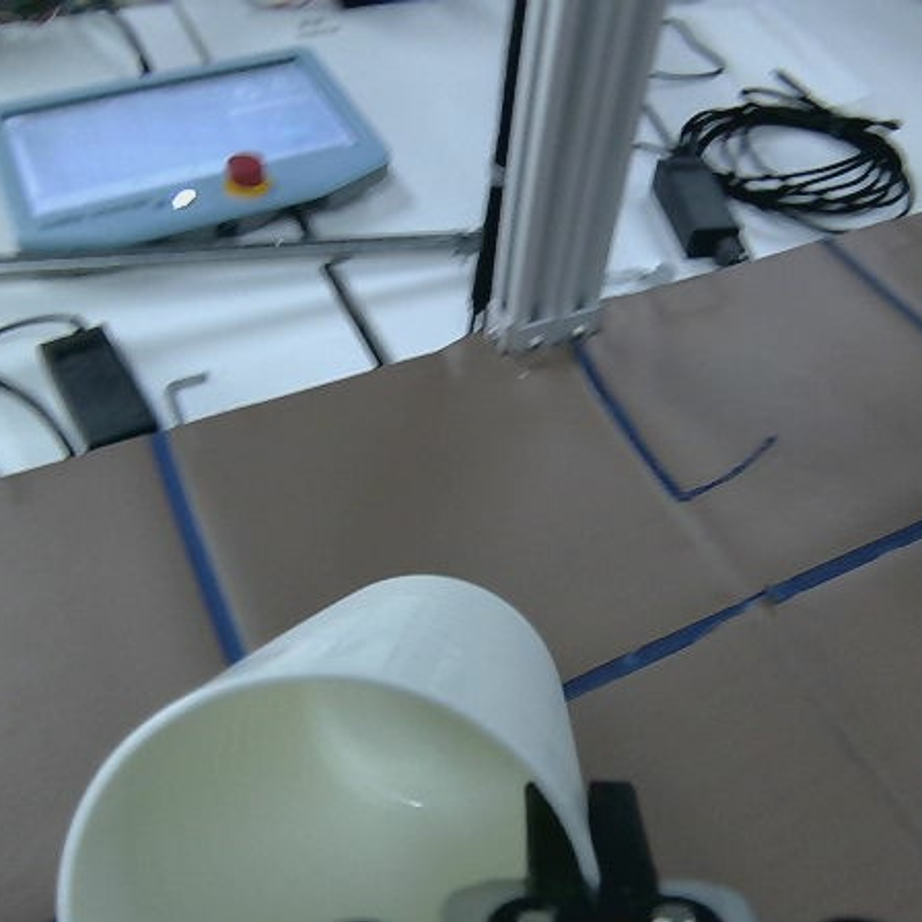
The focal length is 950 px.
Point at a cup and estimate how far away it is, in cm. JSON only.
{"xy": [342, 776], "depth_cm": 20.9}
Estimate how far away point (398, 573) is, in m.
0.46
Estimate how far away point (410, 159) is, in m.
0.78
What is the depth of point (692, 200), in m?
0.73
